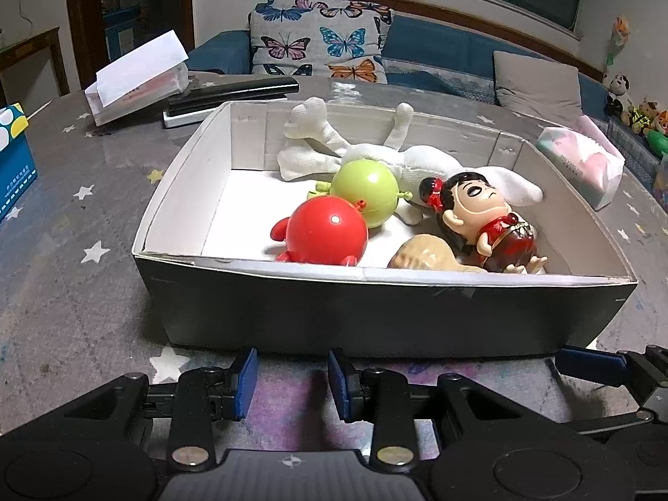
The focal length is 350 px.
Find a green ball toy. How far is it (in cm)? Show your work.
Pixel: (364, 187)
Edge pixels: (338, 171), (385, 220)
Apparent size = sqrt((385 - 338)^2 + (220 - 171)^2) = 68 px
Real size ≈ 4.7 cm
Distance = focal length * real size / apparent size = 350 * 4.7 / 68 = 24.2 cm
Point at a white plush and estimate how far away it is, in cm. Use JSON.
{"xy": [414, 161], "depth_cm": 26.1}
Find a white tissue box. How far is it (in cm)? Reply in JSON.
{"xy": [140, 76], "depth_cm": 34.8}
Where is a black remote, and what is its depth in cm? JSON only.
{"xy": [235, 92], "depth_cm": 39.0}
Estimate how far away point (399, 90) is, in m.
0.517
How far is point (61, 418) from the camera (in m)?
0.063
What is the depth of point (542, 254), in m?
0.241
